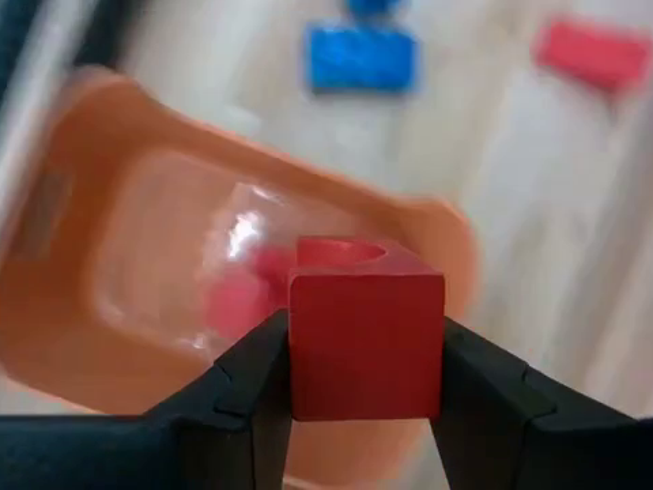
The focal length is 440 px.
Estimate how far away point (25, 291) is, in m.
0.21
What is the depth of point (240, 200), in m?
0.26
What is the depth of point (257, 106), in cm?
26.7
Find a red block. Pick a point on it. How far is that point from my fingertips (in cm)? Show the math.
Where the fingertips would meet: pixel (356, 325), depth ≈ 11.0 cm
Red block: pixel (365, 343), depth ≈ 8.3 cm
Ahead = object depth - fingertip depth = 8.3 - 11.0 = -2.7 cm
Right of the fingertips ≈ -0.1 cm
Down from the fingertips ≈ -0.1 cm
Straight-line distance = √(ahead² + right² + down²) = √((-2.7)² + (-0.1)² + (-0.1)²) = 2.7 cm
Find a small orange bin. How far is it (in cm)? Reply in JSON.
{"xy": [53, 300], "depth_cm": 22.7}
